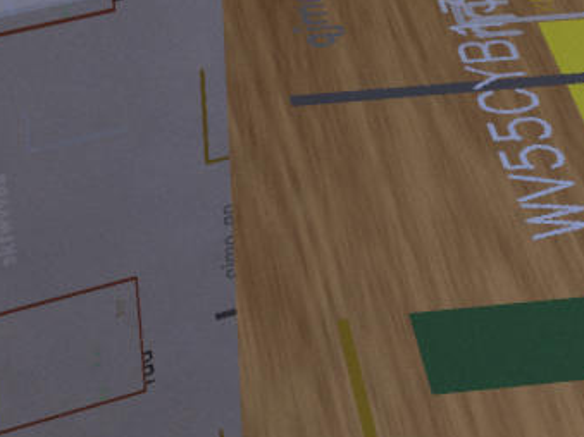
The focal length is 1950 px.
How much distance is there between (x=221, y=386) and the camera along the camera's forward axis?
0.46 metres

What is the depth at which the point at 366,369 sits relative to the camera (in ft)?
1.96

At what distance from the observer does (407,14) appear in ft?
2.57

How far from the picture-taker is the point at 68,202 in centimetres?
41.4

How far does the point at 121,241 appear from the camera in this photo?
42.6 cm
